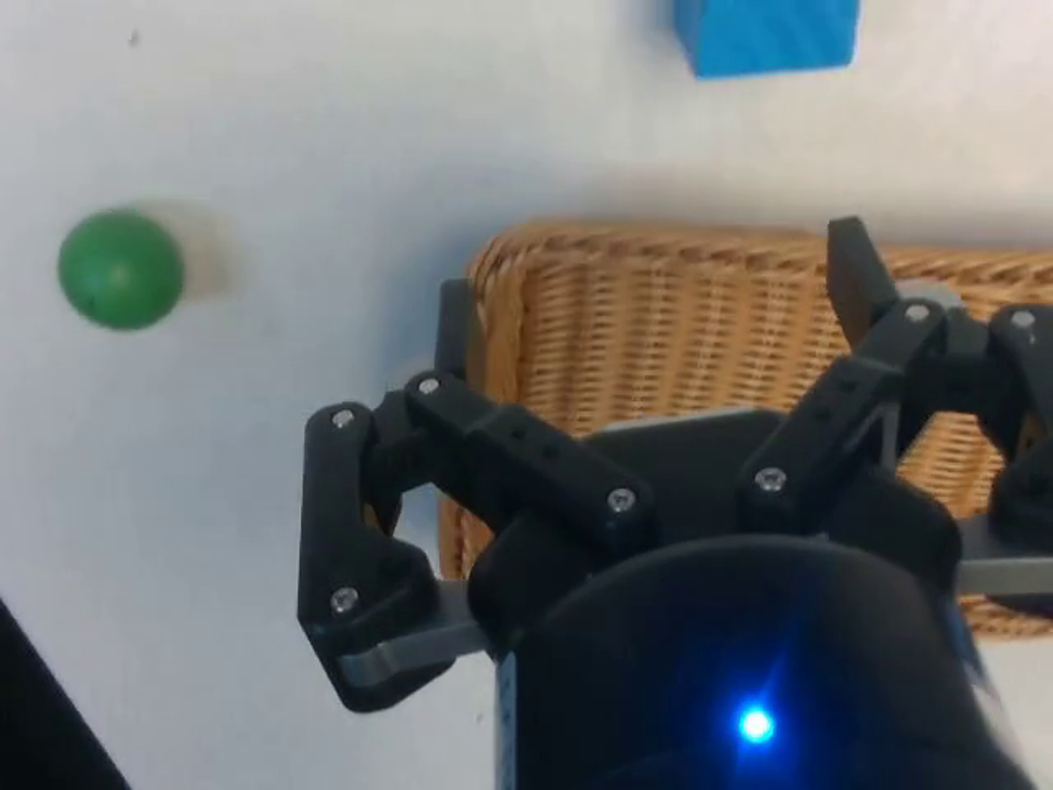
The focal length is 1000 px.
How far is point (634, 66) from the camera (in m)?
0.360
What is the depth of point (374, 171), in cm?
38.1
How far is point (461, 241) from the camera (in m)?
0.400
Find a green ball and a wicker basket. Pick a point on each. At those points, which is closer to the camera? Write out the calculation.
Green ball: pixel (119, 259), depth ≈ 36.2 cm
Wicker basket: pixel (616, 321), depth ≈ 41.0 cm
Compare the depths: 36.2 < 41.0
Closer to the camera: green ball
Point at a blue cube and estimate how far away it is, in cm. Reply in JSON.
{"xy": [732, 37], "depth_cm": 30.3}
